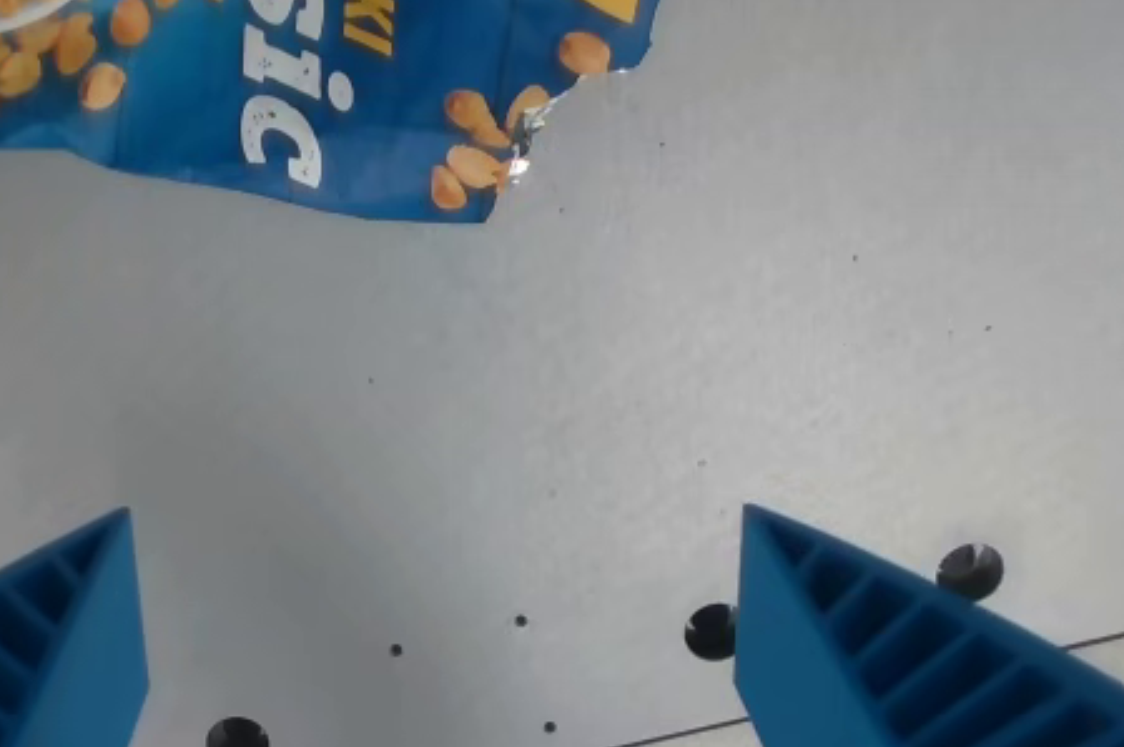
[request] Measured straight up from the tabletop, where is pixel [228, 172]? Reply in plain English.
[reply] It's 0.016 metres up.
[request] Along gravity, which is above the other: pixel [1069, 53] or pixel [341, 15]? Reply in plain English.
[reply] It's pixel [341, 15].
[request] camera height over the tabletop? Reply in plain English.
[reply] It's 0.370 metres up.
